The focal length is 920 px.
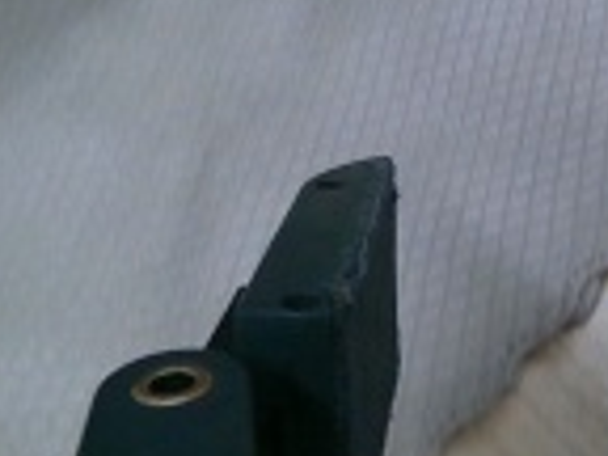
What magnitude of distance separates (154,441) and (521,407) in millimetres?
63

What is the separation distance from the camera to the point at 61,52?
0.17 meters

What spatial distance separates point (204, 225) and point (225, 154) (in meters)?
0.01

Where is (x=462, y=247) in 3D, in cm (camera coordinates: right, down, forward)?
(2.3, 0.3, 12.9)

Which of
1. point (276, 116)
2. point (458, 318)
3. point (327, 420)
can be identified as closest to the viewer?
point (327, 420)

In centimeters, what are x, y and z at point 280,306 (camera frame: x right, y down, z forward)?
(-0.1, 0.6, 7.4)

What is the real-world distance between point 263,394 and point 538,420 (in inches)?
2.08

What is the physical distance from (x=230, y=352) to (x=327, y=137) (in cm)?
7.1

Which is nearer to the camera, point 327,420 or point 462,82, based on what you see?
point 327,420

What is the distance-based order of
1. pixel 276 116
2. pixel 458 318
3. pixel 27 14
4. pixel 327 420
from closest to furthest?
1. pixel 327 420
2. pixel 458 318
3. pixel 276 116
4. pixel 27 14

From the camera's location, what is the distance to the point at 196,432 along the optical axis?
6.6 cm

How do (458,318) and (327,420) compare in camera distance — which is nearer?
(327,420)

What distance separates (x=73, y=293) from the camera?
0.473 feet

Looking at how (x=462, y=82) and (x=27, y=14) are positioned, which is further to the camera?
(x=27, y=14)

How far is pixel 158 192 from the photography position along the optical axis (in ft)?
0.49

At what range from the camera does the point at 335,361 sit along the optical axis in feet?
0.24

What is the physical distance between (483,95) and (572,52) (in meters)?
0.02

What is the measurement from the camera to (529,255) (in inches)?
4.92

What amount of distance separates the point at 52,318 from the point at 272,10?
61 millimetres

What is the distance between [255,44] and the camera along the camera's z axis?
0.16m

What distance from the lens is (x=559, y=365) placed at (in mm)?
117

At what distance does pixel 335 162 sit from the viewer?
141mm

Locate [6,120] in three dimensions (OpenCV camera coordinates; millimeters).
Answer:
(-48, -18, 165)
